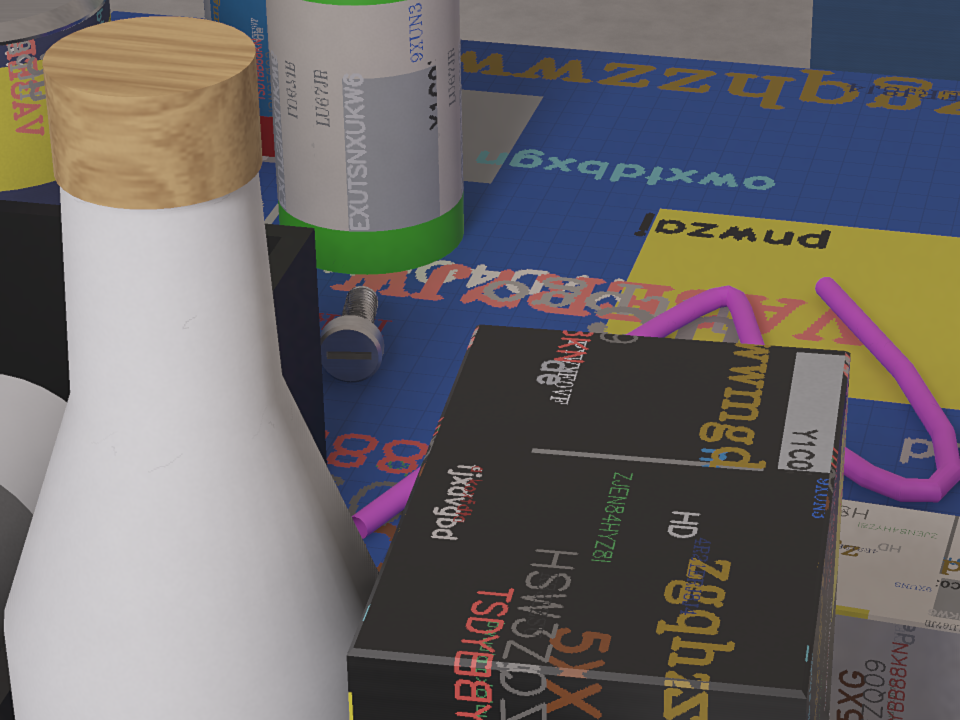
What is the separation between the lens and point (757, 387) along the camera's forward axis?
0.424m

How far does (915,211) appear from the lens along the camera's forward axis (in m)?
0.852

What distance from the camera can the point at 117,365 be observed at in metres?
0.378

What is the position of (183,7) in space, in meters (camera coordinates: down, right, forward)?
(-0.453, -0.381, 3.364)

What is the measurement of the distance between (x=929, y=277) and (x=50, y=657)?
0.469m

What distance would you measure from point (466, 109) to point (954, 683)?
1.298ft

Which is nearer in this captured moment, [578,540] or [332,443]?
[578,540]

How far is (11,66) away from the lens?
0.715 metres

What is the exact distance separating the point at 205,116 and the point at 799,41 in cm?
292.1

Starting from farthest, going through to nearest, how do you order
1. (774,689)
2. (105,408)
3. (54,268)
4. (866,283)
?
(866,283)
(54,268)
(105,408)
(774,689)

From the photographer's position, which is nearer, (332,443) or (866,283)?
(332,443)

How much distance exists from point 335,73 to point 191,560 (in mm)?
418

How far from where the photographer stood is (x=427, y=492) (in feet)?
1.304

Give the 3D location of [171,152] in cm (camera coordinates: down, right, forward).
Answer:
(-2.9, -4.3, 36.2)

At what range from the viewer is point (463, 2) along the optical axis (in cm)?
336.3

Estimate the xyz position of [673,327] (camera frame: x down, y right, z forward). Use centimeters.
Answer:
(-1.0, 5.7, 77.8)

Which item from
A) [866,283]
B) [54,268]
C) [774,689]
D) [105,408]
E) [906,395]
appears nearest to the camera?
[774,689]

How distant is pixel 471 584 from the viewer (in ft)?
1.231

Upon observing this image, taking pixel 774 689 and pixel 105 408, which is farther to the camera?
pixel 105 408

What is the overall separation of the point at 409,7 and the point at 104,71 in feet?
1.383

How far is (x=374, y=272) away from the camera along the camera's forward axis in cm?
81.9

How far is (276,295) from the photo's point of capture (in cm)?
65.0

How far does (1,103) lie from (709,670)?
41.3 centimetres
